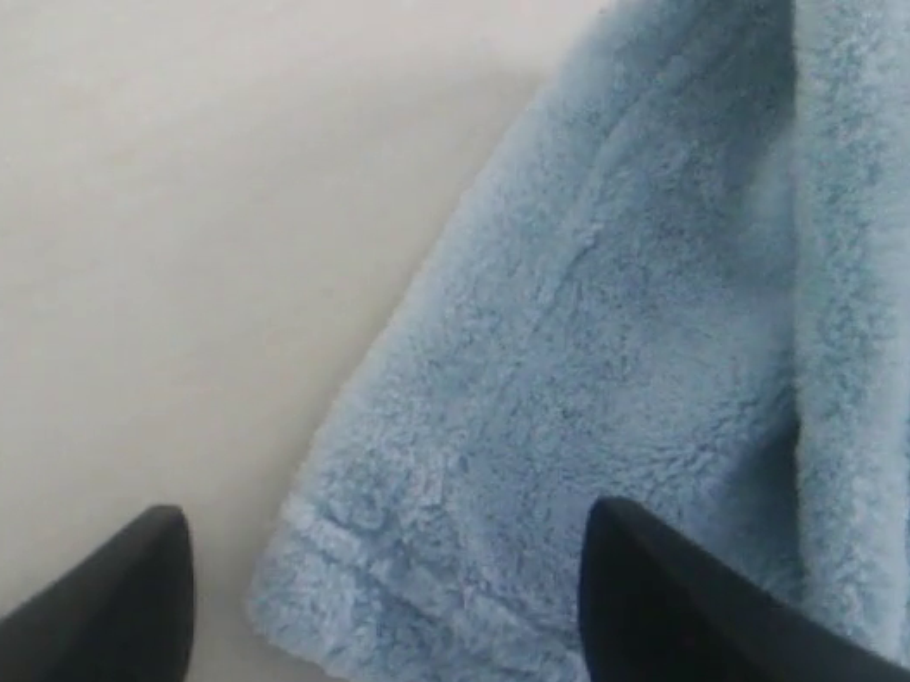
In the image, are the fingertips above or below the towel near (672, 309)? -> below
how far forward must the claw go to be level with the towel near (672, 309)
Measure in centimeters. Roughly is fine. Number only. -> 5
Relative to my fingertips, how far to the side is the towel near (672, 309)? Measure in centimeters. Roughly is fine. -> right: 5
